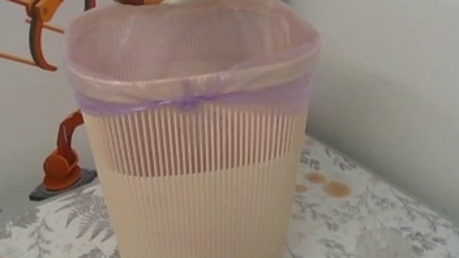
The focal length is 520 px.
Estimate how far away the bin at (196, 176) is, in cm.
52.0
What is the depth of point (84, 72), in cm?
45.1
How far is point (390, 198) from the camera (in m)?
0.745
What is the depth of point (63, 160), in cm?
87.0
